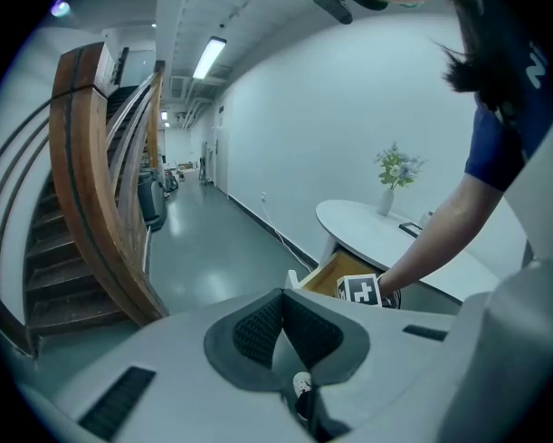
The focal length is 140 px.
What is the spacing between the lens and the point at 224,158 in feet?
8.198

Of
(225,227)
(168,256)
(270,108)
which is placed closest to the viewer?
(168,256)

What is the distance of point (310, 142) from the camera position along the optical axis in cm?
96.7

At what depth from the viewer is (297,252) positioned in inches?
52.28

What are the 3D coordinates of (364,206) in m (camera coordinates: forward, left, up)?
(0.638, -0.458, 0.082)

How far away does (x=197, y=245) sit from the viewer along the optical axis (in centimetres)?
129.9

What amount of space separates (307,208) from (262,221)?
77.3cm

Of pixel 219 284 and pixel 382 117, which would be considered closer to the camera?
pixel 382 117

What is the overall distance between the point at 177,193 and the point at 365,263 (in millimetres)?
3375

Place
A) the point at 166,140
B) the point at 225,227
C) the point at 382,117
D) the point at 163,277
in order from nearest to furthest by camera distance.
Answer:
the point at 382,117 → the point at 163,277 → the point at 225,227 → the point at 166,140

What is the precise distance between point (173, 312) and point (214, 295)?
309mm

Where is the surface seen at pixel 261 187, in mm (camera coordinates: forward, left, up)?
(1636, 188, 410)

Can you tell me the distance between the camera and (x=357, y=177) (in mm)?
761

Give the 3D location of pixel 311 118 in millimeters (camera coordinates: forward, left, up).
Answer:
(902, -272, 810)

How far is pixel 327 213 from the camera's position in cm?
47.5

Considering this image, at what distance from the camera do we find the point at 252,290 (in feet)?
3.141

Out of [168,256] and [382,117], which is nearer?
[382,117]

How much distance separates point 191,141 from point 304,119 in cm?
429.3

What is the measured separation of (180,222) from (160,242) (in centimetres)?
46.1

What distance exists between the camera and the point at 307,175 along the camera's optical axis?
1.068 metres

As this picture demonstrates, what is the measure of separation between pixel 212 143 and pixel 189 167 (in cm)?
141.4

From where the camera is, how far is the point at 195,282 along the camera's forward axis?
3.064 ft

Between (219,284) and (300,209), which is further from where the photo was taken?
(300,209)
